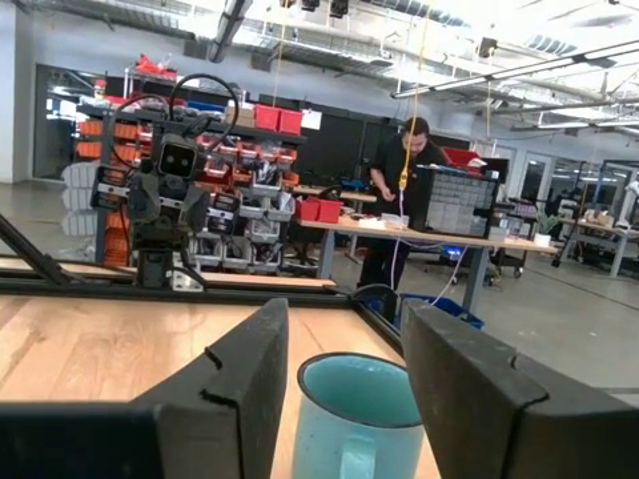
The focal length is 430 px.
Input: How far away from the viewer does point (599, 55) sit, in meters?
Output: 4.256 meters
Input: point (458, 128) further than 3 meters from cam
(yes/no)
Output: yes
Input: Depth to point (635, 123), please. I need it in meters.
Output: 5.258 meters
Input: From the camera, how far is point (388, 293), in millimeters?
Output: 827 millimeters
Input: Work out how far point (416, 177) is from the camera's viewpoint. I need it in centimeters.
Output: 259.7 centimeters
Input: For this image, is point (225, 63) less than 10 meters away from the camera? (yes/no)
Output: yes
